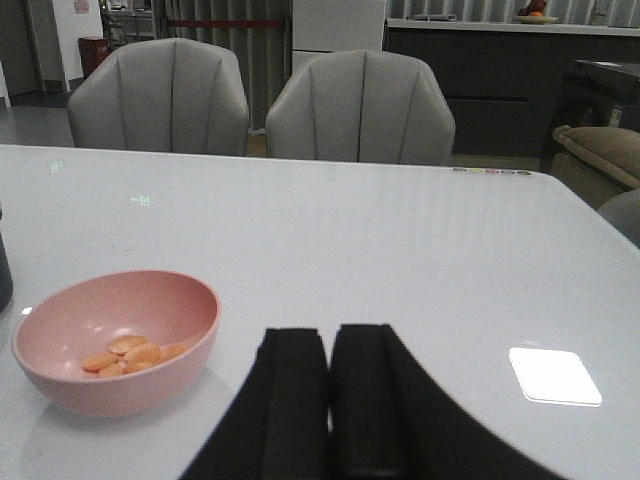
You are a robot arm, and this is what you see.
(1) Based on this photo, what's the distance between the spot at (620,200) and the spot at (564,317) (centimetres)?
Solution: It comes to 31.2 centimetres.
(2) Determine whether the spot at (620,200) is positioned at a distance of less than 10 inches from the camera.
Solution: no
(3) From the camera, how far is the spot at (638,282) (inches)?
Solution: Roughly 21.0 inches from the viewpoint.
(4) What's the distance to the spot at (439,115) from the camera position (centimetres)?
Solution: Estimated at 119.5 centimetres.
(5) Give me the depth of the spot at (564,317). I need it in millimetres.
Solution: It's 467 millimetres away.
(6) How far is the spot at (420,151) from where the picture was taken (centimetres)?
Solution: Around 123.9 centimetres.
